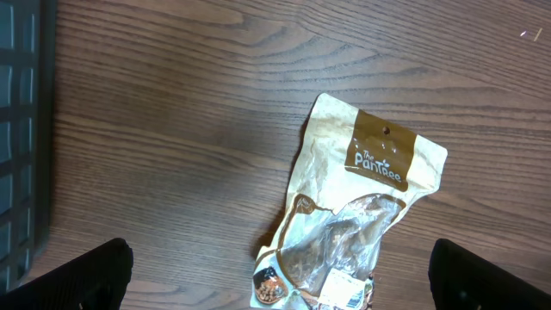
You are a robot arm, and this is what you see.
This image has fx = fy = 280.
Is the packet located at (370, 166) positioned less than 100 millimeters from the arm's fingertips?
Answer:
nope
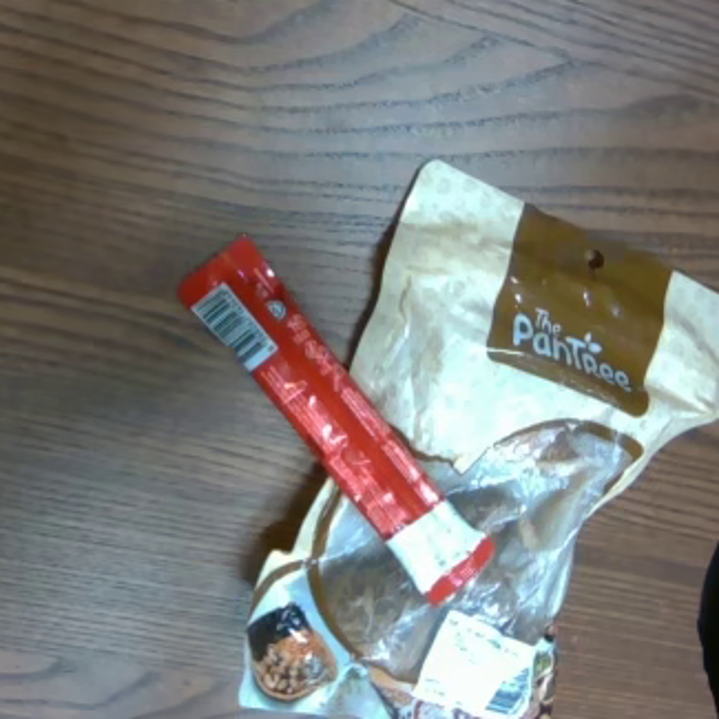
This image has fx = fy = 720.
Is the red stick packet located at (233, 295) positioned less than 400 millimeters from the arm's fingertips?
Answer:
yep
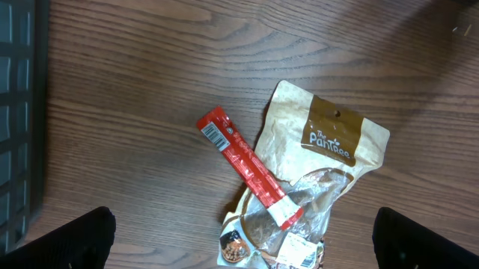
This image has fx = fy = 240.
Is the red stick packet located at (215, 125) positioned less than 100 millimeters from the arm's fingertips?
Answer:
nope
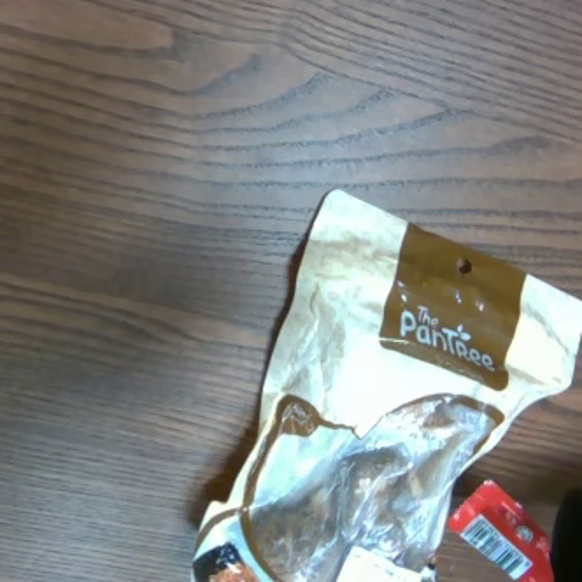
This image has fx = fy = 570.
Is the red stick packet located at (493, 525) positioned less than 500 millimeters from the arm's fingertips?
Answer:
yep
